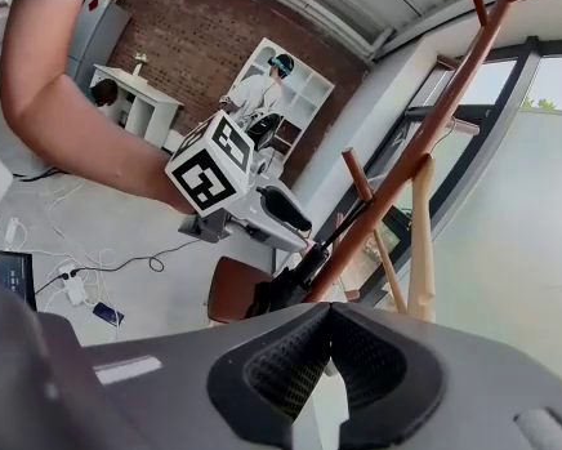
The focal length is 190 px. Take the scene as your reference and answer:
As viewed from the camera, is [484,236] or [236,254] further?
[236,254]

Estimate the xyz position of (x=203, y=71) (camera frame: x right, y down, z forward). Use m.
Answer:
(-1.132, -1.927, 2.130)

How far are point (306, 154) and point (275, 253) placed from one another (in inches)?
57.00

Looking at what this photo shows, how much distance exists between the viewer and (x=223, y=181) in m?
0.188

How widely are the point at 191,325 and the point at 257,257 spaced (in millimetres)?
936

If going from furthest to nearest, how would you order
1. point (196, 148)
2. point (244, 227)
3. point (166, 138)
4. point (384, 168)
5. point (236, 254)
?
point (166, 138), point (236, 254), point (384, 168), point (244, 227), point (196, 148)

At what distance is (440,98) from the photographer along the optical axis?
19.2 centimetres

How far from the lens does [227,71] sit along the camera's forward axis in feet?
6.992

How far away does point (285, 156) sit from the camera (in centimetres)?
239.4

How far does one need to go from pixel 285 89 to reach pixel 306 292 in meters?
2.391

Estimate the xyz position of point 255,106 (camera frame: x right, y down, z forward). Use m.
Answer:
(-0.262, -1.019, 1.557)

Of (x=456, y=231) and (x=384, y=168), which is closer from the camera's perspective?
(x=456, y=231)

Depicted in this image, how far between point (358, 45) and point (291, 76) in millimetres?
923

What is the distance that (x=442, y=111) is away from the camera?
7.47 inches

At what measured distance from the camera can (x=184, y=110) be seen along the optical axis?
2358 mm

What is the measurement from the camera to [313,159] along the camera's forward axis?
7.844 ft

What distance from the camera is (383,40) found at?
149.8cm

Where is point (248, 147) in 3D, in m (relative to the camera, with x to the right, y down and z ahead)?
(-0.043, -0.093, 0.233)

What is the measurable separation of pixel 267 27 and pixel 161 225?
2592 mm

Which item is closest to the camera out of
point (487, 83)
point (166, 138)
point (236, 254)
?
point (487, 83)

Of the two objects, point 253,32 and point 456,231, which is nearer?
point 456,231

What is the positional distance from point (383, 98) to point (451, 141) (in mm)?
713

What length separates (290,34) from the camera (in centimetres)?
185.9
